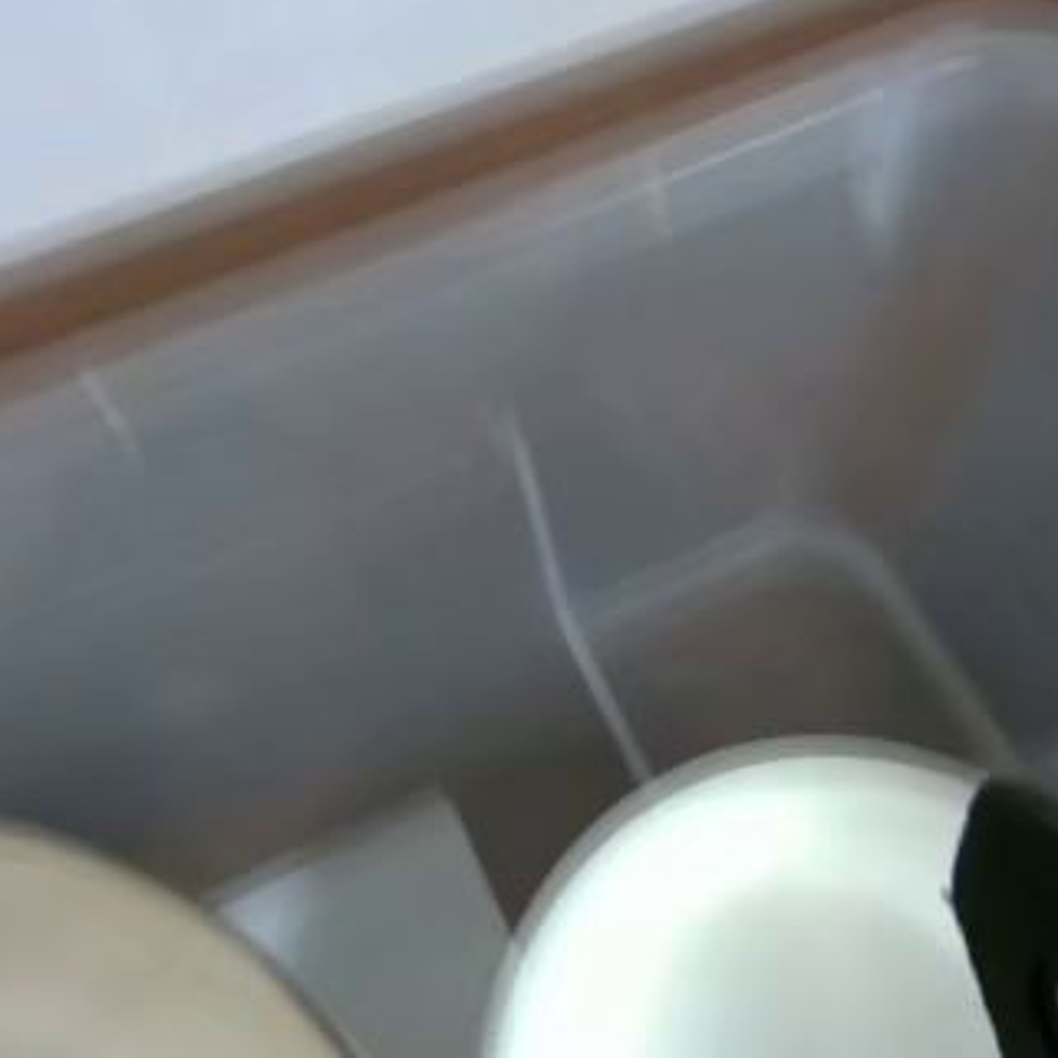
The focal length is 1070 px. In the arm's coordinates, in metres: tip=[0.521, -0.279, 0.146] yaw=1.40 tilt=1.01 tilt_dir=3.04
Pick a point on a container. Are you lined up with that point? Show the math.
Container: at (911, 416)
Where the gripper would land if lowered vertically: (527, 1005)
Offset right in the picture: about 0.081 m
Offset up in the picture: about 0.100 m
Picture right, in the arm's axes = (cos(yaw), sin(yaw)) = (cos(1.40), sin(1.40)) = (0.170, 0.985)
Picture up, in the arm's axes = (-sin(yaw), cos(yaw)) = (-0.985, 0.170)
Move = offset right * picture right + offset up * picture up = 0.081 * (0.170, 0.985) + 0.100 * (-0.985, 0.170) = (-0.085, 0.097) m
Goal = tip + move = (0.521, -0.279) + (-0.085, 0.097) = (0.436, -0.182) m
Distance to move = sqrt((-0.085)^2 + 0.097^2) = 0.129 m
Lined up (within 0.02 m)? 0.129 >= 0.02, so no
